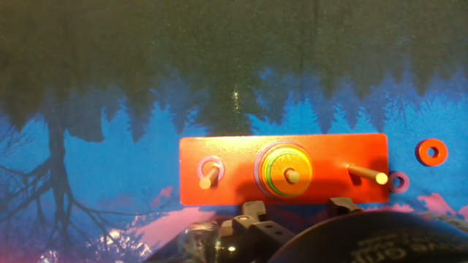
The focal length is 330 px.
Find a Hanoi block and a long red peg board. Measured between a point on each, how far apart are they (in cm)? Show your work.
Hanoi block: at (431, 153), depth ≈ 29.6 cm
Long red peg board: at (329, 157), depth ≈ 28.7 cm
Gap across the image ≈ 9.3 cm
Depth gap = 29.6 − 28.7 = 0.9 cm
Total distance = √(gap across the image² + depth gap²) = √(9.3² + 0.9²) = 9.3 cm
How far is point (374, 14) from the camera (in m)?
0.298
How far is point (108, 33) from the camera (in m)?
0.299
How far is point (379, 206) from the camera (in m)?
0.290
